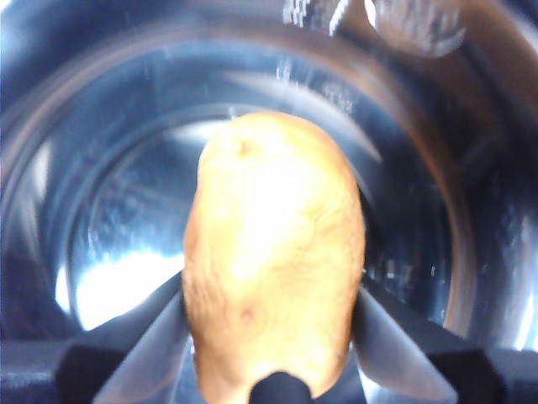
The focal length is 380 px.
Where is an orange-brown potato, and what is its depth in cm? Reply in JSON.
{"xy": [272, 252], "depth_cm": 8.5}
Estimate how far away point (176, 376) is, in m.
0.110
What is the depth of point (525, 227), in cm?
11.9
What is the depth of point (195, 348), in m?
0.097
